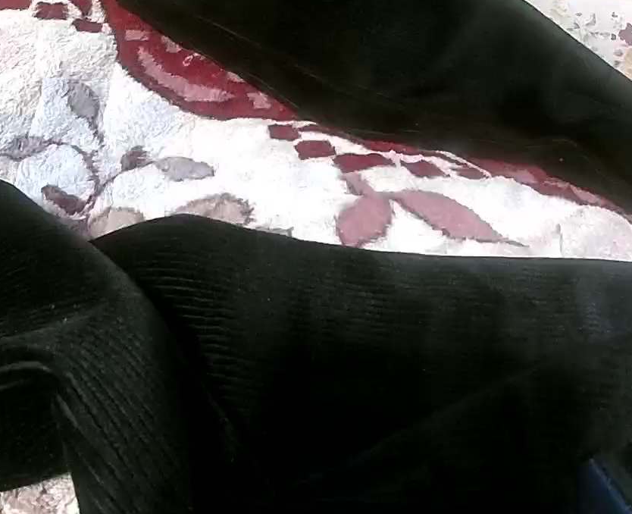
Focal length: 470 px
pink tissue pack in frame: false
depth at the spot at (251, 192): 21.4 centimeters
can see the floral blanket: true
